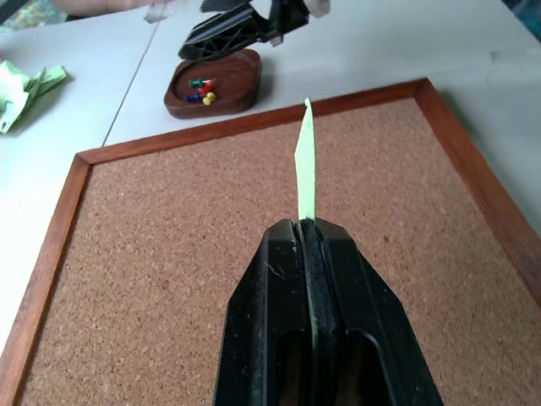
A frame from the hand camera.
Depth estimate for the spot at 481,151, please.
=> 22.1cm
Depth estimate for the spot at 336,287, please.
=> 6.4cm
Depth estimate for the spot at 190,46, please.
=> 28.1cm
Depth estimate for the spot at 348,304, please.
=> 6.0cm
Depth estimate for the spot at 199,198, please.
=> 23.8cm
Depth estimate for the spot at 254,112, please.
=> 29.4cm
